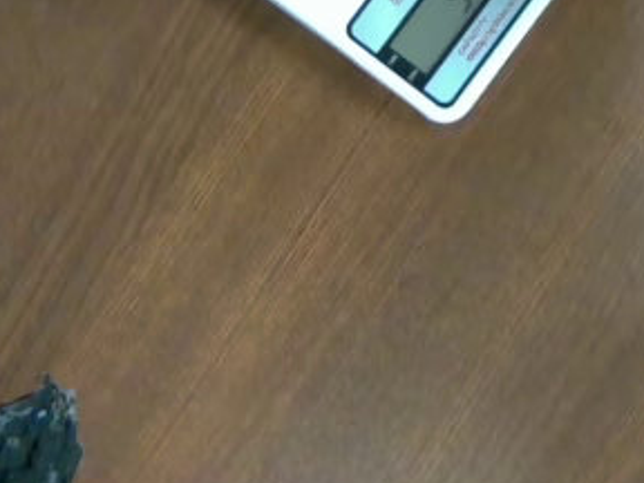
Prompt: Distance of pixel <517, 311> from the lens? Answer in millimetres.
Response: about 318 millimetres

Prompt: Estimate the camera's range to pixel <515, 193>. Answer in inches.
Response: about 12 inches

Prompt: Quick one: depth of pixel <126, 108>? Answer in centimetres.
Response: about 34 centimetres

